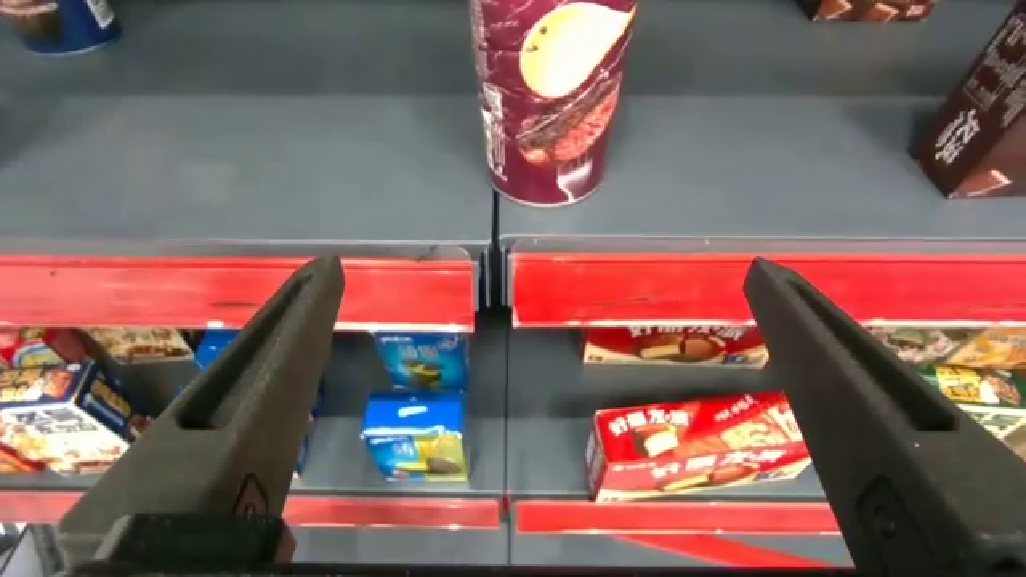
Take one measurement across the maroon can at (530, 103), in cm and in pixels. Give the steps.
True size ≈ 6.4 cm
Endpoints: (481, 103), (616, 103)
Apparent size = 616 − 481 = 135 px
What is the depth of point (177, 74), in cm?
38.2
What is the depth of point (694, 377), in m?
0.673
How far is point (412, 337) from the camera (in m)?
0.574
